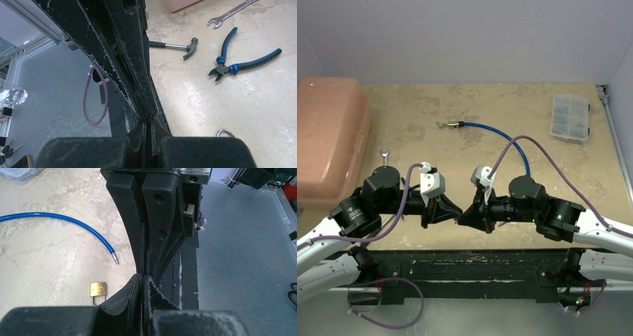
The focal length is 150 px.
**how far is the small hammer near (x=182, y=47) from the silver wrench near (x=231, y=14) in real life
[A] 16 cm
[B] 4 cm
[C] 8 cm
[D] 2 cm**
A

**Can you tell how far the small hammer near (x=182, y=47) is from the camera?
[A] 19 cm
[B] 41 cm**
B

**Farther one, pixel (x=226, y=67) or pixel (x=24, y=95)?
[A] pixel (x=24, y=95)
[B] pixel (x=226, y=67)**
A

**Of the silver wrench near (x=231, y=14) and pixel (x=235, y=67), is the latter farther from the camera?
[A] No
[B] Yes**
A

**What's the 3D distance pixel (x=235, y=67) to pixel (x=271, y=118)?
[A] 12 cm
[B] 8 cm**
A

**Please verify whether the lens is less than 170 cm from pixel (x=31, y=36).
[A] Yes
[B] No**
A

**how about pixel (x=271, y=118), is it farther than 22 cm from the camera
[A] No
[B] Yes**
B

